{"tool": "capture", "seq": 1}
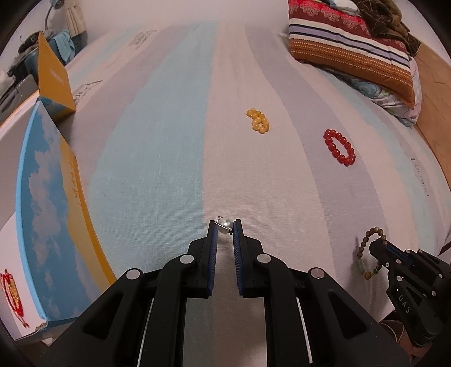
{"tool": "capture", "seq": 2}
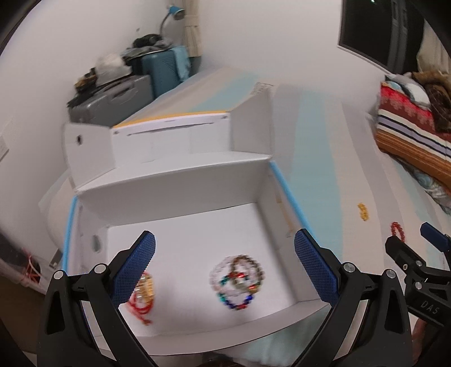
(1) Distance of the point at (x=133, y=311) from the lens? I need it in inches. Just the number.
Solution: 8.0
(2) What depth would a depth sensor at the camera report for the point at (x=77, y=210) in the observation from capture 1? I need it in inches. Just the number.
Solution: 5.4
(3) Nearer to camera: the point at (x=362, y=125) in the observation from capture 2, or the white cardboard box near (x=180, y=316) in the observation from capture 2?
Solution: white cardboard box near (x=180, y=316) in the observation from capture 2
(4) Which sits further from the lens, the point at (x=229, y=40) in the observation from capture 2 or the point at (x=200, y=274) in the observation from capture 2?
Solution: point at (x=229, y=40) in the observation from capture 2
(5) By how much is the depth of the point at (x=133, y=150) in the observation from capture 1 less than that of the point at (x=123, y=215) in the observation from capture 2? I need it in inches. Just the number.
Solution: 2.8
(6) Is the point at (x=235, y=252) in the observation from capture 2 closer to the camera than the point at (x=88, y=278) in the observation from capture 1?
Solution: no
